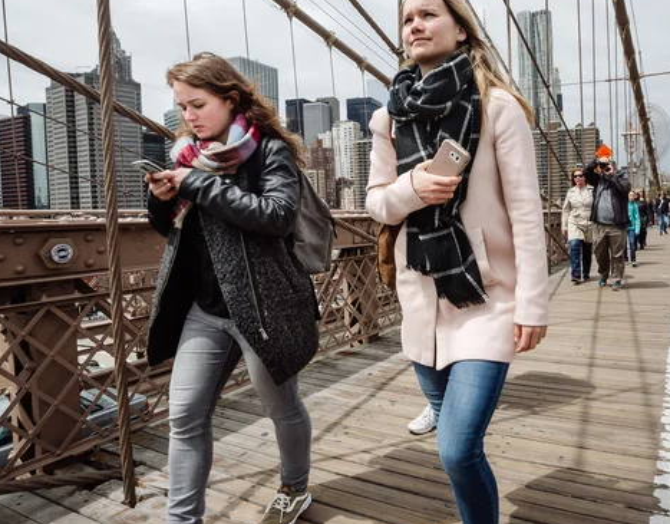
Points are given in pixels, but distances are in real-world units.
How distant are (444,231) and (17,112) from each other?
4067 millimetres

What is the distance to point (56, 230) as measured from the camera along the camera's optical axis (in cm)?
250

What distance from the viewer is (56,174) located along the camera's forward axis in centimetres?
532

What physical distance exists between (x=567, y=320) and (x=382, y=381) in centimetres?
248

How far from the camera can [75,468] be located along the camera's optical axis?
260 cm

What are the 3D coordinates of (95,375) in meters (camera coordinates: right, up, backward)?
(-3.57, -1.68, -9.14)

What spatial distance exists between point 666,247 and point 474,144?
15.5m

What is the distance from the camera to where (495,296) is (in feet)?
4.81

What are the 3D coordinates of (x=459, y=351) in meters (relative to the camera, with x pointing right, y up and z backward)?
(0.29, -0.21, -1.45)

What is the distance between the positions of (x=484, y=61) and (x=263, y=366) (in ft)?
3.31

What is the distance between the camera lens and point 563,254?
1265cm

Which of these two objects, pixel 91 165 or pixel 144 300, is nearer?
pixel 91 165

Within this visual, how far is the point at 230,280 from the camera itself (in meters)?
1.65

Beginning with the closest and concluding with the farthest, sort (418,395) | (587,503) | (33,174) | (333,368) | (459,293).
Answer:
(459,293) → (587,503) → (418,395) → (333,368) → (33,174)

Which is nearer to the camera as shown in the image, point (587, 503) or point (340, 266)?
point (587, 503)

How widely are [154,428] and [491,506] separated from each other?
1996 mm

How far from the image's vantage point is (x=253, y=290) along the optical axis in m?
1.65

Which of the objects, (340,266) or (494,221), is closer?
(494,221)

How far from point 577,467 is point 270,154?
173 cm

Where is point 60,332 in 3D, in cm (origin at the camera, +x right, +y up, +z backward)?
(-116, -30, -259)

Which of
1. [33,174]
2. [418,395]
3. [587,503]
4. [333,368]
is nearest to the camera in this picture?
[587,503]

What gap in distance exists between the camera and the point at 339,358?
4.48m

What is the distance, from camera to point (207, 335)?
1.71 meters
